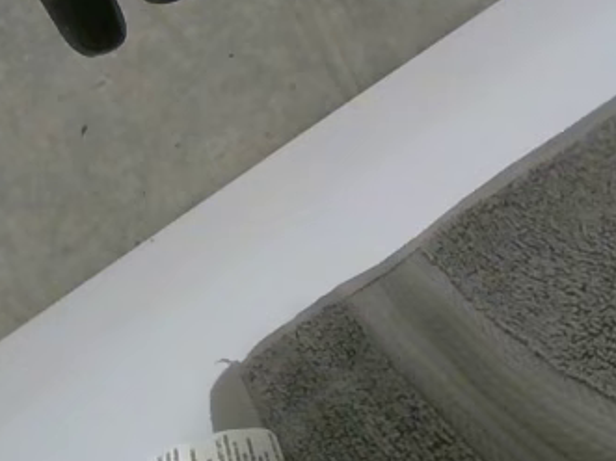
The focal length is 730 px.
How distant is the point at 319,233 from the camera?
0.483m

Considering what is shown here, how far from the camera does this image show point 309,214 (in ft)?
1.670

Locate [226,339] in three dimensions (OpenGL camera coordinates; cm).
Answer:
(-4.7, -6.4, -44.0)

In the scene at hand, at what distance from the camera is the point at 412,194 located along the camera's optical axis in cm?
46.0

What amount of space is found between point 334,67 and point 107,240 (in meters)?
0.241

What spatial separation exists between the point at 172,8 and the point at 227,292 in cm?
24.7

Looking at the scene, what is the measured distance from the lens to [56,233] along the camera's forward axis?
0.599 metres

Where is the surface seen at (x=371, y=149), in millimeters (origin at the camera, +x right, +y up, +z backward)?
(48, 61, -546)

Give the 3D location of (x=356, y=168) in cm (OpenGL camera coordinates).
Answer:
(3.6, 4.5, -53.2)

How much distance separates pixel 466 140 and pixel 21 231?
350 mm

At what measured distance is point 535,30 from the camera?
22.43 inches

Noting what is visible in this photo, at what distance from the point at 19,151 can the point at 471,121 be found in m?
0.340

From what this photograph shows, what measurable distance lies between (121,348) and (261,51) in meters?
0.273

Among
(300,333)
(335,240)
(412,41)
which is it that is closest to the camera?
(300,333)

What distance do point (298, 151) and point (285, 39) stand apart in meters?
0.097

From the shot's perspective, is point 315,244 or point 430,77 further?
point 430,77

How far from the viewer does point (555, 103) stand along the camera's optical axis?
17.88 inches

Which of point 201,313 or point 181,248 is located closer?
point 201,313

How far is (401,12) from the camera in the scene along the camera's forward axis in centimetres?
65.3

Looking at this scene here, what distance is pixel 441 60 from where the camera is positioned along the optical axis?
0.621 metres

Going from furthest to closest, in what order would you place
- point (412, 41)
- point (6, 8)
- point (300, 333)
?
point (412, 41), point (6, 8), point (300, 333)

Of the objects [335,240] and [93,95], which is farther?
[93,95]

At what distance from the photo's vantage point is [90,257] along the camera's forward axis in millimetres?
612
